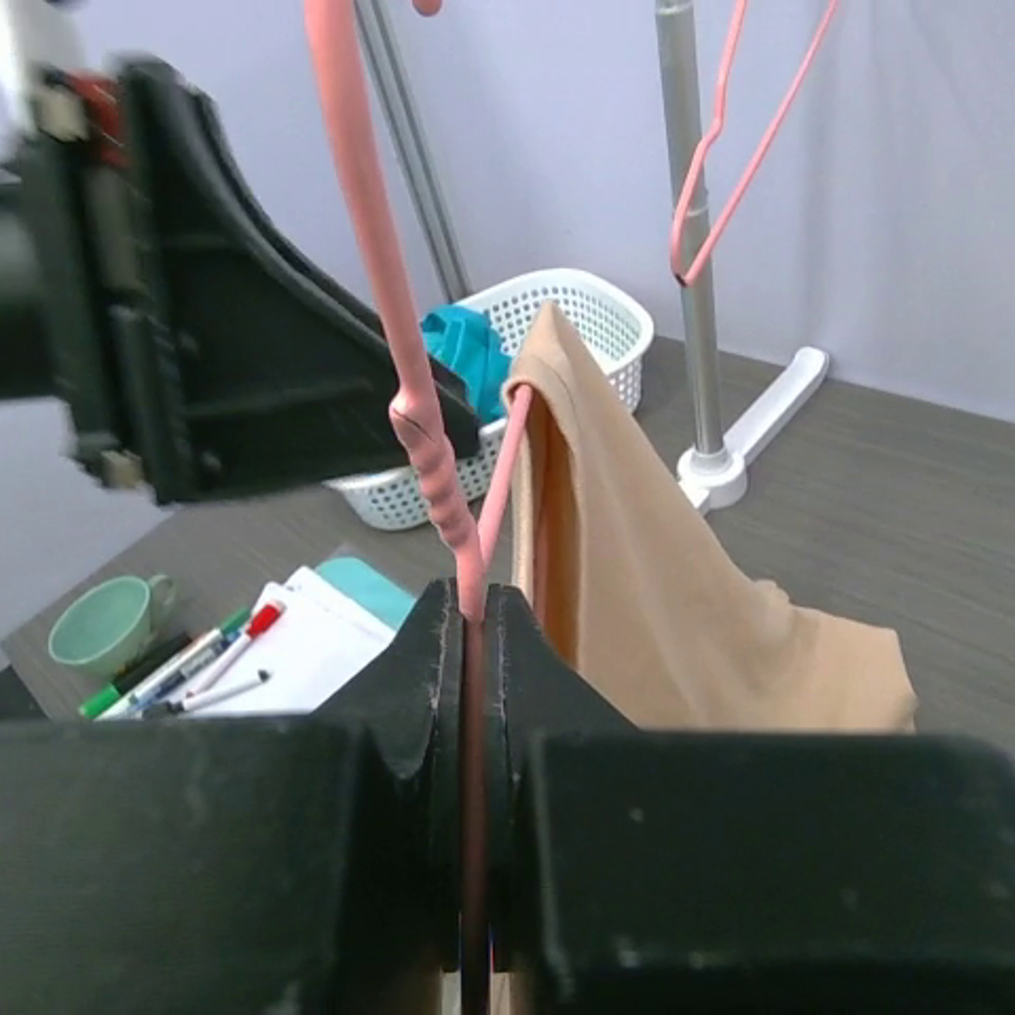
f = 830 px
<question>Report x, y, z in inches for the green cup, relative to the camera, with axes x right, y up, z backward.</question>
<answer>-13.6, -4.4, -28.6</answer>
